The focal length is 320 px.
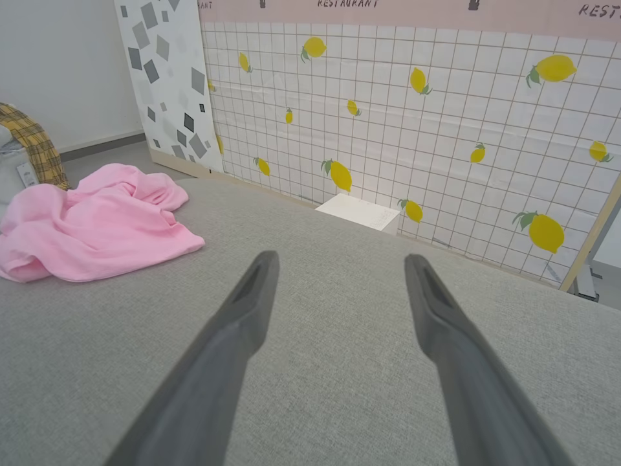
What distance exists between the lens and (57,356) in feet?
0.90

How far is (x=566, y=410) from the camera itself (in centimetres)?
21.7

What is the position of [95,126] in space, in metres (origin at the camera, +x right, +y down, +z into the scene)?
(-1.162, -0.577, 1.769)

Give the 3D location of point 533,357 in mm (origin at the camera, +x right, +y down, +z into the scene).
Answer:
(189, 105, 256)

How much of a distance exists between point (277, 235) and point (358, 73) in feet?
2.01

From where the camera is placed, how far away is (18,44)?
1.40 meters

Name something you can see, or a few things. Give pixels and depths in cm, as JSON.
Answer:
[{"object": "garment", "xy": [90, 224], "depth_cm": 37.9}, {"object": "panel", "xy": [433, 98], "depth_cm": 75.1}]

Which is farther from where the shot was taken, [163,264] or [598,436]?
[163,264]

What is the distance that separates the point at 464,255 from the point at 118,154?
1.80 metres

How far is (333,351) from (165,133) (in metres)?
1.48

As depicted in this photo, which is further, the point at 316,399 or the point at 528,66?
the point at 528,66

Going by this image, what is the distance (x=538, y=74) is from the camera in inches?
24.09

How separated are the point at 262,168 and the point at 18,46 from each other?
1262mm

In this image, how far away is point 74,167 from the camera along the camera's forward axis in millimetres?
1629

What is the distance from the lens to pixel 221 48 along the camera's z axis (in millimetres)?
1061

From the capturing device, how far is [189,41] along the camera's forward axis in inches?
44.17

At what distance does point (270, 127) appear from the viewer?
1.09 metres

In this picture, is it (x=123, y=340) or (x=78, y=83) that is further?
(x=78, y=83)
